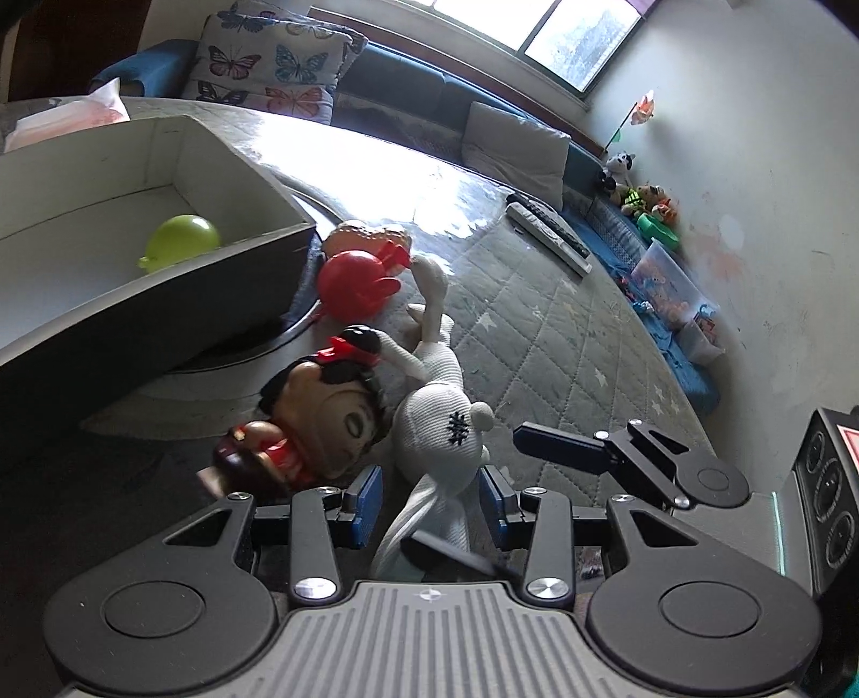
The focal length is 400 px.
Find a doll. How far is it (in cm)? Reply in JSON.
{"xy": [323, 406], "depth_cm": 15.3}
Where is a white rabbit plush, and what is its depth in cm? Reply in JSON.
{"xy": [436, 432], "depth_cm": 18.4}
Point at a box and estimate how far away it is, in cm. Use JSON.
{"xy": [91, 326], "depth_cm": 10.8}
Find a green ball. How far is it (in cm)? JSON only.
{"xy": [189, 236], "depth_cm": 17.9}
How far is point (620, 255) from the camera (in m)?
1.821
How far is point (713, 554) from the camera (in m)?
0.061
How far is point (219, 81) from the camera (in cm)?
98.3
